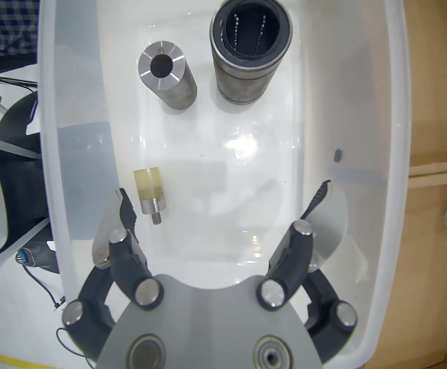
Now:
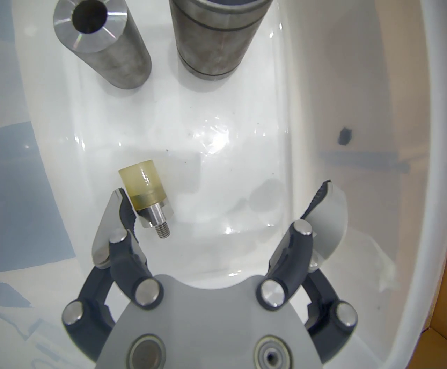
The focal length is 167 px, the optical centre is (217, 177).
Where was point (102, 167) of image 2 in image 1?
[155, 164]
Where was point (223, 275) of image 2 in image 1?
[235, 262]
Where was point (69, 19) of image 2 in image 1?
[149, 70]
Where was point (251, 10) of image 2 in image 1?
[265, 68]
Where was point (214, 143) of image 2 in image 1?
[239, 153]
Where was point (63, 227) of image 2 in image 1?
hidden
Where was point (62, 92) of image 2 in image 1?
[134, 109]
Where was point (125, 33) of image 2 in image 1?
[184, 76]
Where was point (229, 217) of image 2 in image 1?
[245, 213]
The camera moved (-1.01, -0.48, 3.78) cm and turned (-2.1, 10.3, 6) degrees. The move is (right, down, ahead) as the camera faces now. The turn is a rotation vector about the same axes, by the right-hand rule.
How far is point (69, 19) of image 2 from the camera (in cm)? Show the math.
Match in image 1: (149, 70)
Lens distortion: too large to triangulate
Estimated depth ≈ 7.1 cm
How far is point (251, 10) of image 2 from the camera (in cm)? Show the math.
Match in image 1: (265, 68)
Lens distortion: too large to triangulate
Estimated depth ≈ 6.4 cm
